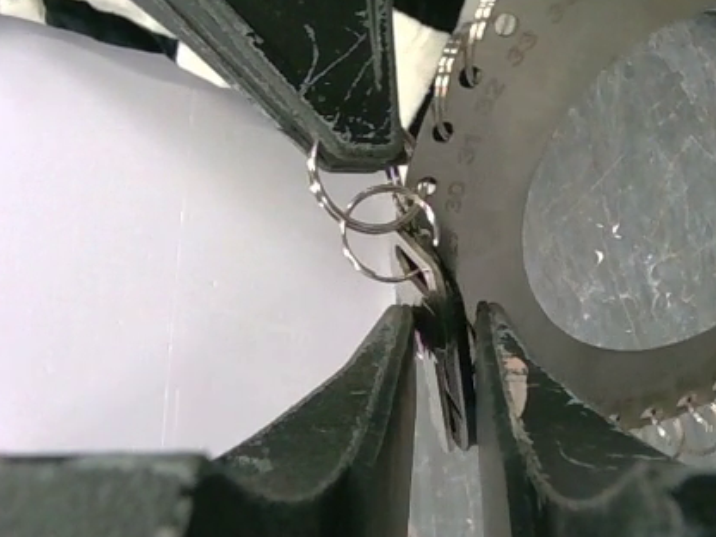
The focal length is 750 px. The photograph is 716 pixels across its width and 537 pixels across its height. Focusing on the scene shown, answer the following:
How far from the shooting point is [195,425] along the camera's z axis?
0.779m

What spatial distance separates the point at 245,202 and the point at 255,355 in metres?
0.170

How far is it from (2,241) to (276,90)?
27.64 inches

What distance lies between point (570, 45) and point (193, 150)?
29.15 inches

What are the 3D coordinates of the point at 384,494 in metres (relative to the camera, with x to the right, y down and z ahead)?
(0.003, 0.024, 0.082)

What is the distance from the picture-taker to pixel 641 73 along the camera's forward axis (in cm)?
50.3

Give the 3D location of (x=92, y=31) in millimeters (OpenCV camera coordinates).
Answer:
(-271, -245, 792)

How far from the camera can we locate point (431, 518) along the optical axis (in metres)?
0.725

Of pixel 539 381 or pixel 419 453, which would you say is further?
pixel 419 453

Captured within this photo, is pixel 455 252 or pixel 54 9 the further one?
pixel 54 9

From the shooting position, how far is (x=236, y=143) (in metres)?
0.862

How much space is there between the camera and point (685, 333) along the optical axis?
447mm

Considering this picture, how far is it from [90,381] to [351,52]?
27.01 inches

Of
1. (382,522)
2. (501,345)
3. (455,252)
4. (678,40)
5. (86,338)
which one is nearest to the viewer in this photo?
(382,522)

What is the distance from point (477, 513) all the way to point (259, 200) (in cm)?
41.5

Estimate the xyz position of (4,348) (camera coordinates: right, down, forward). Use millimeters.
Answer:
(-323, 73, 737)

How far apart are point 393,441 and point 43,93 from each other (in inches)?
31.56

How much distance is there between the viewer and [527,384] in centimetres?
10.1

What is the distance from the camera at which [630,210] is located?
1.647ft

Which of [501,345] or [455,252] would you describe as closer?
[501,345]

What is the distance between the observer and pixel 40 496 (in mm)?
36

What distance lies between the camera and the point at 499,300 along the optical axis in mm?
156

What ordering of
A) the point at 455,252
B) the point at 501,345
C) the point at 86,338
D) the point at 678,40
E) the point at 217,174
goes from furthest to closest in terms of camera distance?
the point at 217,174 > the point at 86,338 > the point at 678,40 > the point at 455,252 > the point at 501,345
